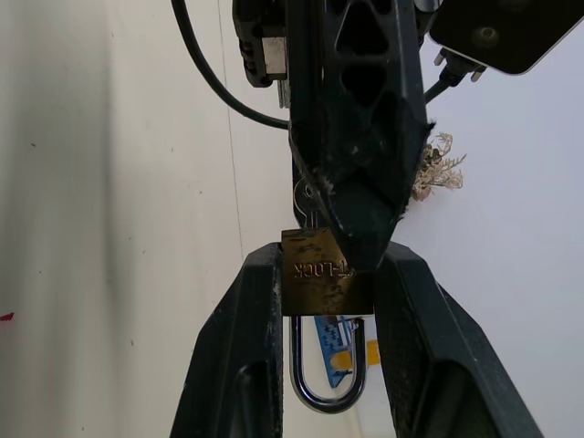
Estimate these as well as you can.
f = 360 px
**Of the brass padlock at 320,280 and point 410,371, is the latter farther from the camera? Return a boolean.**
False

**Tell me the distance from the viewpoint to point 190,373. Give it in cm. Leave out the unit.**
6.2

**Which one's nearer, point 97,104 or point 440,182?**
point 97,104

